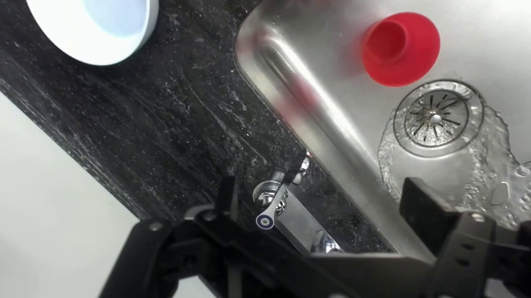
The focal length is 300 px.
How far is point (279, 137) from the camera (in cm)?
32.8
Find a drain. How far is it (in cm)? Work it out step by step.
Position in the image: (439, 111)
Opposite edges: (438, 81), (438, 156)
Apparent size = 156 - 81 = 75 px
True size ≈ 11.4 cm
Depth = focal length × true size / apparent size = 300 × 11.4 / 75 = 45.6 cm
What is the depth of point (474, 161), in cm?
44.8
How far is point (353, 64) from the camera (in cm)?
41.5
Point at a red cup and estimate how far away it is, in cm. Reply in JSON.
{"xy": [400, 44], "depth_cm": 39.6}
